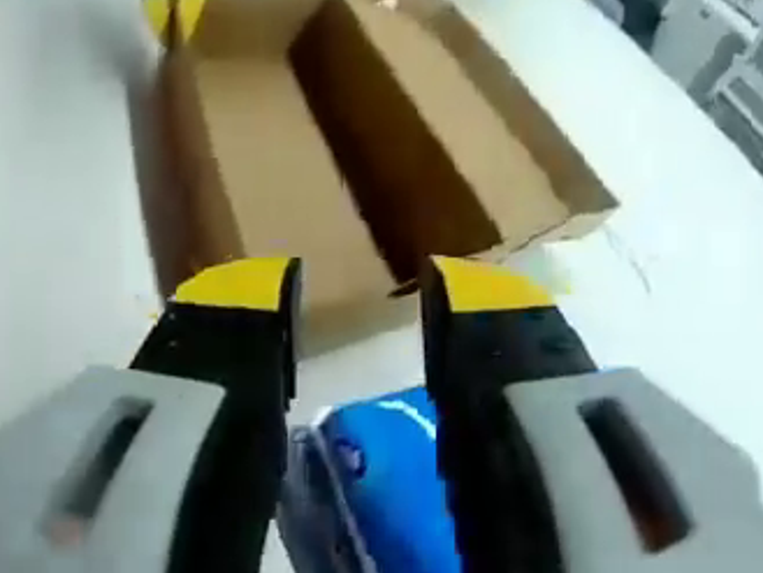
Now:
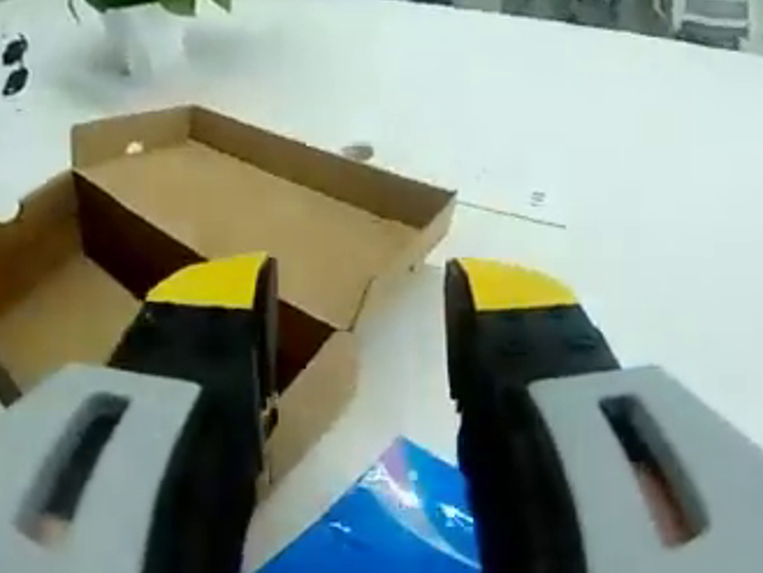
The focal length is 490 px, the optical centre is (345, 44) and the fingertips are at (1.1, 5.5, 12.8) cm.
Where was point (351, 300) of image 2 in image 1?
[519, 236]
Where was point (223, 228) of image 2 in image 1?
[442, 116]
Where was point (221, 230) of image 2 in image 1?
[441, 116]
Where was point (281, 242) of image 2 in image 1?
[479, 158]
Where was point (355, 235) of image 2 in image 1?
[534, 190]
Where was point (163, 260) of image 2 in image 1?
[363, 108]
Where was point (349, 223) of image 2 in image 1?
[530, 178]
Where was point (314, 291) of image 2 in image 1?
[498, 206]
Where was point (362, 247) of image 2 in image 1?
[536, 202]
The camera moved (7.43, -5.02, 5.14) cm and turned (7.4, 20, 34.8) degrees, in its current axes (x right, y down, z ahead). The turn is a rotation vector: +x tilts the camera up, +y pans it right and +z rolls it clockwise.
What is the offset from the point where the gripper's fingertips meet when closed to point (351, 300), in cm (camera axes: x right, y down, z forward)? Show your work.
Match in image 1: (519, 236)
Lens distortion: too large to triangulate
Depth by eye ≈ 26.7 cm
Right of the camera ≈ 0.3 cm
Down from the camera ≈ 15.5 cm
From the fingertips = (right, down, depth) - fingertips = (0.3, 15.5, 26.7) - (1.1, 5.5, 12.8) = (-0.8, 10.0, 13.9) cm
Between the fingers? no
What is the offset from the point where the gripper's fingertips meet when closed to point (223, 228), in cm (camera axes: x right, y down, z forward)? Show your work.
Match in image 1: (442, 116)
Lens distortion: too large to triangulate
Depth by eye ≈ 33.6 cm
Right of the camera ≈ -9.0 cm
Down from the camera ≈ 13.7 cm
From the fingertips = (right, down, depth) - fingertips = (-9.0, 13.7, 33.6) - (1.1, 5.5, 12.8) = (-10.1, 8.2, 20.8) cm
Between the fingers? no
